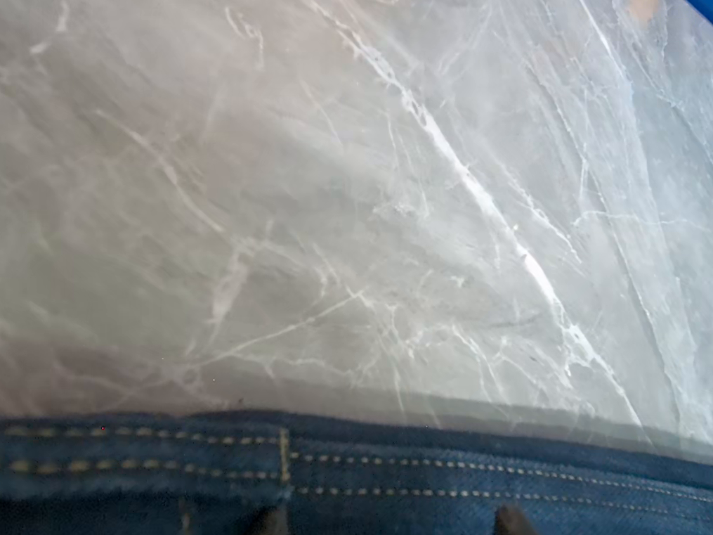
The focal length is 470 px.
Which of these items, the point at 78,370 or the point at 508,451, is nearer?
the point at 78,370

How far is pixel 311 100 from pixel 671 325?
0.180 m

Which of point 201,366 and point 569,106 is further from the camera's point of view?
point 569,106

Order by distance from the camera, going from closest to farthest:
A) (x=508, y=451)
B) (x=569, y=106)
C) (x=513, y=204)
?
(x=508, y=451), (x=513, y=204), (x=569, y=106)

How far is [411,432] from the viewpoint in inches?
4.84

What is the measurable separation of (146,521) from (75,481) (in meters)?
0.013

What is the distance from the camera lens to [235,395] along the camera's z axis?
0.106 metres

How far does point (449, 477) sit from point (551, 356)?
62 mm

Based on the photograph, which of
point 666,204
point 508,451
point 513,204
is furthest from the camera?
point 666,204

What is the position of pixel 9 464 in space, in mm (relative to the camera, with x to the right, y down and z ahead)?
(-52, 28, 76)

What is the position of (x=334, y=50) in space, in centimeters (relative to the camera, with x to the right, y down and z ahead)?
(-0.6, -5.7, 13.4)

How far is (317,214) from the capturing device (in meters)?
0.123

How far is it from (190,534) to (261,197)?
6.7 cm

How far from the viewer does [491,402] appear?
0.141m

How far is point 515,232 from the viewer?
0.158m

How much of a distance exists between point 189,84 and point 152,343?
5.6 centimetres

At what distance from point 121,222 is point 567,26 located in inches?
7.54

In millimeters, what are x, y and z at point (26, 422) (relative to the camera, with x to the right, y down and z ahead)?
(-53, 23, 81)

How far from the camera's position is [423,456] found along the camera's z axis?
11.8 cm

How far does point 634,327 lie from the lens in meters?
0.185

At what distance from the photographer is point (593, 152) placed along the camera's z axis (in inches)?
7.52

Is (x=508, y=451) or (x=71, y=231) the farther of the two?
(x=508, y=451)

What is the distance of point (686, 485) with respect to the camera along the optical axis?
0.567ft
